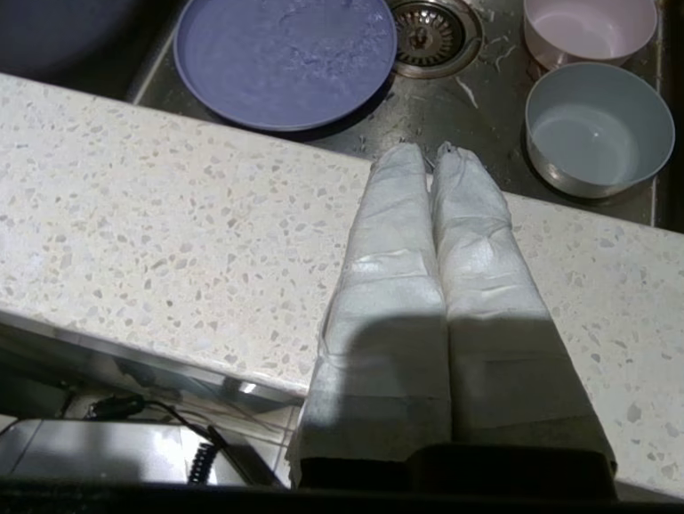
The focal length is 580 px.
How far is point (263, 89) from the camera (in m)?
0.517
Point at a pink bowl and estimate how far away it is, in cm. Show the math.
Pixel: (590, 13)
Edge pixels: (524, 16), (656, 7)
Apparent span = √((656 - 524)² + (16 - 7)²) = 132 px
Physical span ≈ 12.1 cm
Depth = focal length · physical span / apparent span = 580 · 12.1 / 132 = 53.2 cm
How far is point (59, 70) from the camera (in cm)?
44.6
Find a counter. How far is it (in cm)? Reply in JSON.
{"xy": [67, 192], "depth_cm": 24.1}
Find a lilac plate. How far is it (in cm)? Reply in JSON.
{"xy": [285, 40], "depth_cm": 54.3}
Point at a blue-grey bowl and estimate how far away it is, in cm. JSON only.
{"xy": [599, 129], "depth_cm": 51.8}
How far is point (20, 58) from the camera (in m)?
0.404
